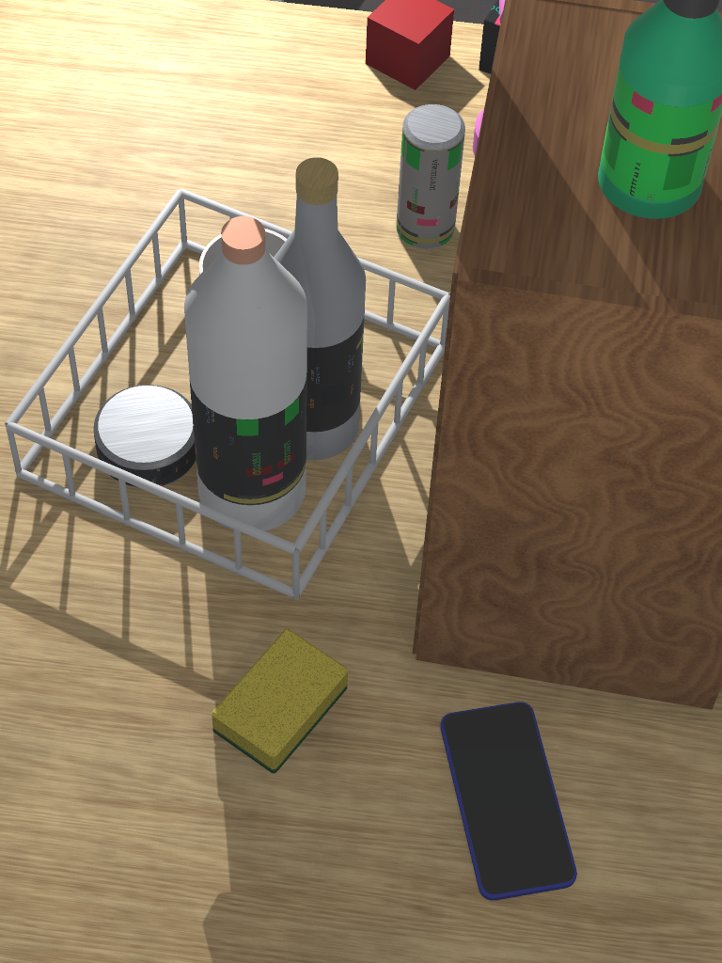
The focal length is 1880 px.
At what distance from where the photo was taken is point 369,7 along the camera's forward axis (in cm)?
298.4

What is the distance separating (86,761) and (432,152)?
1.902 ft

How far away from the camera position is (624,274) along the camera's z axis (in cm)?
108.4

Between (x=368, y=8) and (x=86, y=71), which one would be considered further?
(x=368, y=8)

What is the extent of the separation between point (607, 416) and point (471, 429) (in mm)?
89

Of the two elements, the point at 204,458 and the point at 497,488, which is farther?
the point at 204,458

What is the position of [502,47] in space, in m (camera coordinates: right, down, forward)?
(0.089, -0.273, 1.185)

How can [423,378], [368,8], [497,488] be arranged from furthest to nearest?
[368,8]
[423,378]
[497,488]

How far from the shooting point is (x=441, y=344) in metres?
1.614

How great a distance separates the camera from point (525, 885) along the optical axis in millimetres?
1345

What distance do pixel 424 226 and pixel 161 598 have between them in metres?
0.421

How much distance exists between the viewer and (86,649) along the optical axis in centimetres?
145.0

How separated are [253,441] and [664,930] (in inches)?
18.22

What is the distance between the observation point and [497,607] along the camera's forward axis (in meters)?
1.368

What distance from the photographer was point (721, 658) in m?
1.372

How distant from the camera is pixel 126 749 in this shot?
140.4 centimetres

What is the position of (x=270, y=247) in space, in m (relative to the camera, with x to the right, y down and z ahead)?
(-0.075, -0.193, 1.556)
